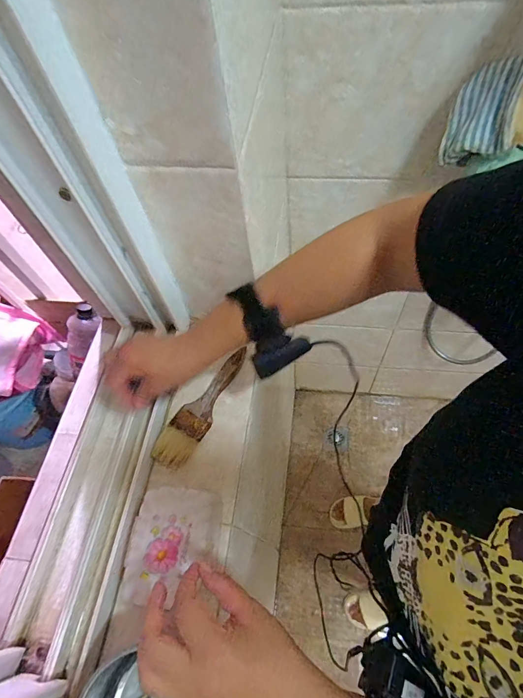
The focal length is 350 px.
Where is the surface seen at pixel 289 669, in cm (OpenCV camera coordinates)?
(2.0, 22.8, 22.3)

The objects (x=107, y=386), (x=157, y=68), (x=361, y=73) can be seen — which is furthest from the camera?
(x=361, y=73)

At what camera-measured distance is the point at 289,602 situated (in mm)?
1028

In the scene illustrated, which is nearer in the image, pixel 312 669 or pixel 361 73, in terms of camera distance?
pixel 312 669

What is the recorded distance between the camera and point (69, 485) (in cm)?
40.1

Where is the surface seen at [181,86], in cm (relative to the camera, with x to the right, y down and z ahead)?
(-5.9, -19.5, 29.0)

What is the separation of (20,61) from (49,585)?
44.2cm

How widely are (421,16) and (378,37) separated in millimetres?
51

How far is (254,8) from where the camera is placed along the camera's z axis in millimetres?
490

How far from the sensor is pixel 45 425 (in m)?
1.236

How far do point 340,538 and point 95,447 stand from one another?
98.7cm

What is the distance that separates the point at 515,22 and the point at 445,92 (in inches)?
3.62

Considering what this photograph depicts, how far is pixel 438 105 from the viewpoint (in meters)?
0.533

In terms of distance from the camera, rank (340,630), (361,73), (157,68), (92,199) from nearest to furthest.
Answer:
(157,68) < (92,199) < (361,73) < (340,630)

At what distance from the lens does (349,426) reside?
1256 mm

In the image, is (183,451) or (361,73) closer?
(183,451)

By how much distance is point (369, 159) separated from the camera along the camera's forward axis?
61.1 cm

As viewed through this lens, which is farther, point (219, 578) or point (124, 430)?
point (124, 430)

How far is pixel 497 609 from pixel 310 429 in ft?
3.595

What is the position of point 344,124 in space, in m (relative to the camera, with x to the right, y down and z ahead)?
(0.133, -0.345, 0.578)

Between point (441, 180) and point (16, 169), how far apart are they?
0.605 meters

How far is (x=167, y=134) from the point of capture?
320mm

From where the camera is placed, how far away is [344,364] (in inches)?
44.74
